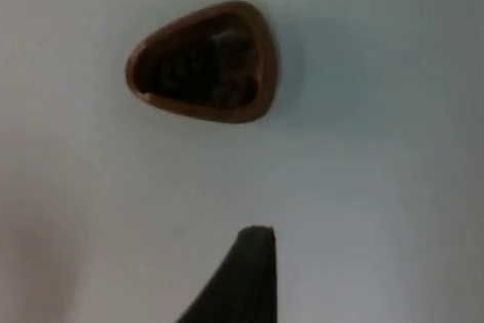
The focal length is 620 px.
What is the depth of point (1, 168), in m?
0.408
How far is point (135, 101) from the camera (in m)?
0.404
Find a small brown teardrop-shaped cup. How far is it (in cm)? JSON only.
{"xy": [206, 66], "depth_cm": 38.2}
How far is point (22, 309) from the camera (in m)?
0.393
